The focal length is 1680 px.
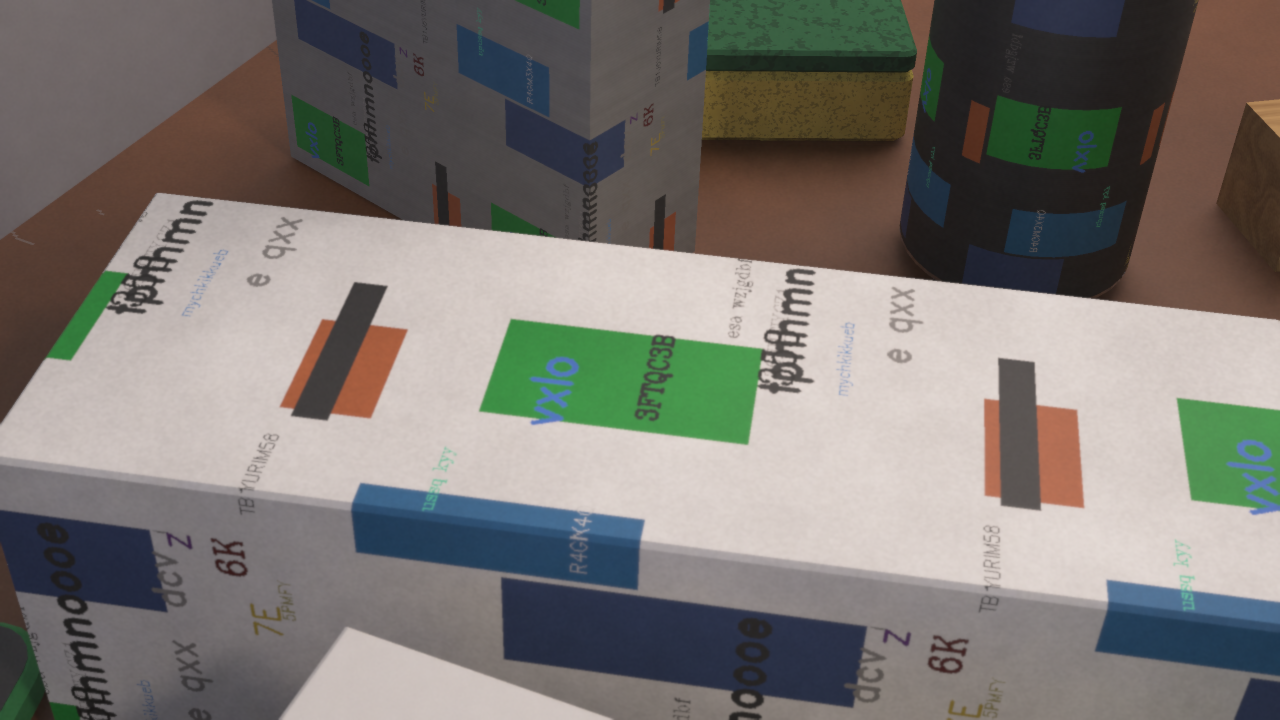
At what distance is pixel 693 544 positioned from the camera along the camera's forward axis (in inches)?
9.00

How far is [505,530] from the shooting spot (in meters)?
0.23

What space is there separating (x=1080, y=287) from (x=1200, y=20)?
0.513 ft

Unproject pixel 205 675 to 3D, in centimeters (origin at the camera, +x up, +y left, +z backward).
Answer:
(-4.9, 6.8, -26.2)

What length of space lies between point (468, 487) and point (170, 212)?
8.6 centimetres

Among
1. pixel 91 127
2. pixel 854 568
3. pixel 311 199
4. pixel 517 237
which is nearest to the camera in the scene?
pixel 854 568

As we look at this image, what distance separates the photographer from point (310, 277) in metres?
0.27

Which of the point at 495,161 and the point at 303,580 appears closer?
the point at 303,580

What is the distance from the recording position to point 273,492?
0.23 meters

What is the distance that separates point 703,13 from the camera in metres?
0.35

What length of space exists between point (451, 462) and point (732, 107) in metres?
0.20

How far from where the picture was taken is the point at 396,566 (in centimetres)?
23.9

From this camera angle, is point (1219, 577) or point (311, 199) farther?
point (311, 199)

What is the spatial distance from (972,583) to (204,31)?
0.83 metres

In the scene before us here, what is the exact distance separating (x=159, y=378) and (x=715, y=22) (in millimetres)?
211

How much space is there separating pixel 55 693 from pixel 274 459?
66 mm

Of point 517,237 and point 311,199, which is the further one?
point 311,199

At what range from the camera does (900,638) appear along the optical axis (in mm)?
232

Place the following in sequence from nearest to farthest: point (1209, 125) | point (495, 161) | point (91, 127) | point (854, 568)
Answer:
point (854, 568)
point (495, 161)
point (1209, 125)
point (91, 127)

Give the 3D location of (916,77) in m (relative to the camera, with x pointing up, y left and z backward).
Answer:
(0.077, -0.075, -0.456)

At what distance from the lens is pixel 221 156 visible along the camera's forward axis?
416 millimetres

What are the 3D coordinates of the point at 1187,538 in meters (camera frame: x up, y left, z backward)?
(-0.025, -0.076, -0.232)

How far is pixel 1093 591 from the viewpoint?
22.4 centimetres
